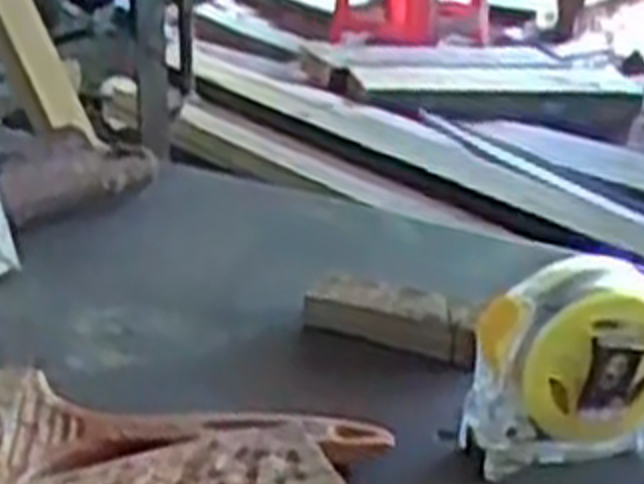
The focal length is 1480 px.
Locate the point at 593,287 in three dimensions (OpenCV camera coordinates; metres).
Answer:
(0.085, 0.014, 0.469)

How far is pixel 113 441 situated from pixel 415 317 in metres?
0.142

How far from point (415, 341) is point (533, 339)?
89 mm

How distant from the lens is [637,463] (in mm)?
498

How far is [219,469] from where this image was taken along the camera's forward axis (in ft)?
1.449

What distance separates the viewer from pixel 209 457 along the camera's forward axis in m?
0.447

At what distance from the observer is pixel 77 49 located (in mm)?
2281

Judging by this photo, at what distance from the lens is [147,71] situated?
7.530 feet

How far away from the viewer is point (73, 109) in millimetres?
1377

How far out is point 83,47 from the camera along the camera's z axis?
7.423ft

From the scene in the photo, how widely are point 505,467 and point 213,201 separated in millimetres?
282

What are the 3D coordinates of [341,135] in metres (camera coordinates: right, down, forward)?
(0.033, -0.187, 2.617)

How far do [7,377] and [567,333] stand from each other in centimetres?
19.5

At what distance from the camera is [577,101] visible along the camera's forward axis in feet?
9.529

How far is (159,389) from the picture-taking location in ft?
1.835

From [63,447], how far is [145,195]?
24.1 centimetres

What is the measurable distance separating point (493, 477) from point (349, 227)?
236 millimetres

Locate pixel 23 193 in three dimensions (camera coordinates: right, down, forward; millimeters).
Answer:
(-135, -22, 664)
